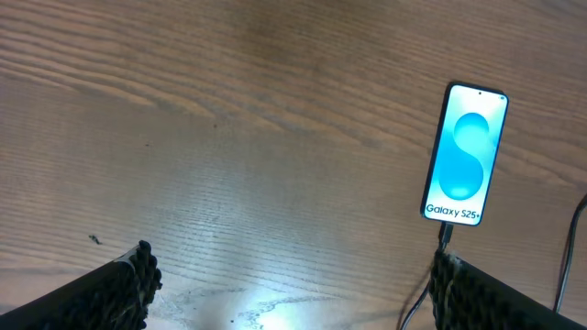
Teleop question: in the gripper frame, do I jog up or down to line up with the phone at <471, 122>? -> Down
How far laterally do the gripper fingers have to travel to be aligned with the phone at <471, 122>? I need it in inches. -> Right by 7.9 in
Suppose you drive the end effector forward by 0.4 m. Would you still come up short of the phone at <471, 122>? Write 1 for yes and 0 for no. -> 0
